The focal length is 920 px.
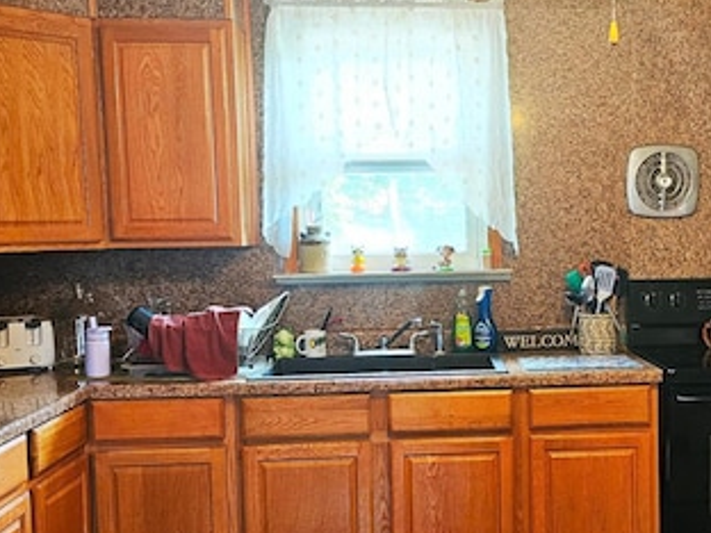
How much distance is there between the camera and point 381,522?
9.61ft

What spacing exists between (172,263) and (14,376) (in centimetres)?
68

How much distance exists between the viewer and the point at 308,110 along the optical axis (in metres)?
3.51

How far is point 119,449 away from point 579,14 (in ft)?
7.34

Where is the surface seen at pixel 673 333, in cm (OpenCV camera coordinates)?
(121, 25, 337)

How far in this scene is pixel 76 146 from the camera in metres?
3.18

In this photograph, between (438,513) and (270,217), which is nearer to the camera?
(438,513)

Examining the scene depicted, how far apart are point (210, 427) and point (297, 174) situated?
3.42ft

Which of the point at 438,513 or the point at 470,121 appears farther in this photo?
the point at 470,121

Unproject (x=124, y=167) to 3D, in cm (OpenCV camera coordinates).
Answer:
(-75, -32, 322)

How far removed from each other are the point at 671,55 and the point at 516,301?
3.66 ft

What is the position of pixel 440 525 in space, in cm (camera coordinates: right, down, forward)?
(27, 83, 292)

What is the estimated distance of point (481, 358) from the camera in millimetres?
3271

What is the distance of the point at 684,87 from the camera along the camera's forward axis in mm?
3436

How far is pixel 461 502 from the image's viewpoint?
2908mm

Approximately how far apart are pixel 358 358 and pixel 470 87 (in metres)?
1.09

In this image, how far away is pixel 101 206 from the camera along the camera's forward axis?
3.22 m

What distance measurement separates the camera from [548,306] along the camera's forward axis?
3506mm

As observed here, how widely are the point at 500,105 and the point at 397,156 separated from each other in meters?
0.43

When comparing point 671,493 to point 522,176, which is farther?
point 522,176

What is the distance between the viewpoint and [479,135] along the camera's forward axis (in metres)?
3.48
